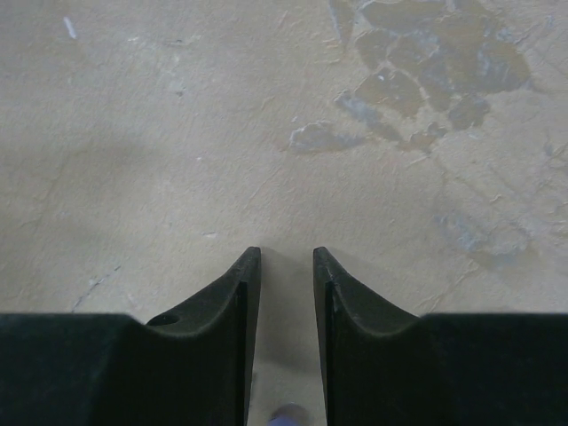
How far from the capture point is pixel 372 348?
0.05 meters

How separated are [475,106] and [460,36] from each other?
0.03 meters

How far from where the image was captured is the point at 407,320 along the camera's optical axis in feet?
0.24

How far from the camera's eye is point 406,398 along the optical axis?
0.152 ft

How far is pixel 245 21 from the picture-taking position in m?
0.15

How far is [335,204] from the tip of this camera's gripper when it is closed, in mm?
31

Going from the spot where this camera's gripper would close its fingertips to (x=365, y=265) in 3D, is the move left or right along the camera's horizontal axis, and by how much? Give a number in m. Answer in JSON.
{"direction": "right", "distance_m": 0.035}

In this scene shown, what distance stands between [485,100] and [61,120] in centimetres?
18.9

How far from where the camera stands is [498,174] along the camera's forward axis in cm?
16.0

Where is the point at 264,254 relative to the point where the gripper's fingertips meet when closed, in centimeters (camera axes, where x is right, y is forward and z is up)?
(-1.0, 0.5, 0.0)

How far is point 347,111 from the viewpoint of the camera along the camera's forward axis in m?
0.15

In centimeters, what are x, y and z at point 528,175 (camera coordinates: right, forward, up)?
(11.2, 16.1, 2.0)

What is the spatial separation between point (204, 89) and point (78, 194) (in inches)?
2.79

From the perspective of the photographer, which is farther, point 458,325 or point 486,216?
point 486,216

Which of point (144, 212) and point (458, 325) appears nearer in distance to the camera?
point (458, 325)

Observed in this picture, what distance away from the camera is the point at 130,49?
0.488ft

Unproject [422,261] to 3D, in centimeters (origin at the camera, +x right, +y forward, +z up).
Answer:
(6.1, 15.9, -2.0)

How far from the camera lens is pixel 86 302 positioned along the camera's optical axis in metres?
0.15

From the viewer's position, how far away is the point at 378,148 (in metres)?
0.16

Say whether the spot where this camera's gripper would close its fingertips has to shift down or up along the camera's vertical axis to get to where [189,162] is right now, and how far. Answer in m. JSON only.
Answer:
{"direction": "up", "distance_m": 0.040}

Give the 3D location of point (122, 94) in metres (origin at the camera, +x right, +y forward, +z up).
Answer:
(-0.072, 0.149, 0.053)

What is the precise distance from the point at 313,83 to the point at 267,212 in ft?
0.20

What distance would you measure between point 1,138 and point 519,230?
23.4cm

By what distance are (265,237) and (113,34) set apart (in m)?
0.11
